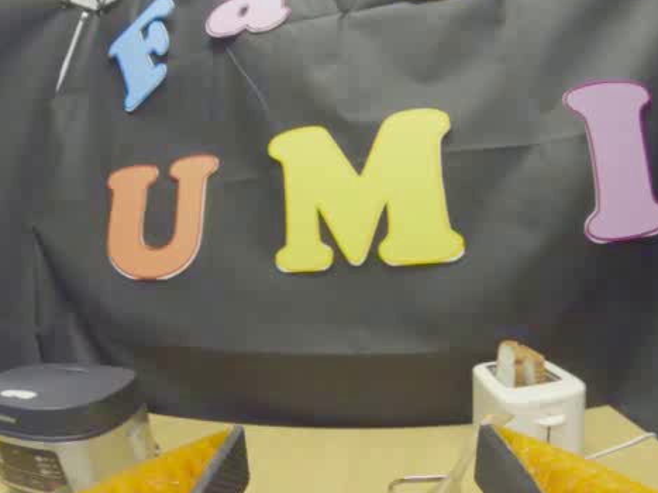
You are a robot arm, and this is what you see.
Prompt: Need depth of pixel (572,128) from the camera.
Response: 66.9 centimeters.

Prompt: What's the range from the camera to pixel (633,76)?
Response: 61.9 centimeters.

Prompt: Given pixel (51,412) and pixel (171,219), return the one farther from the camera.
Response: Pixel (171,219).

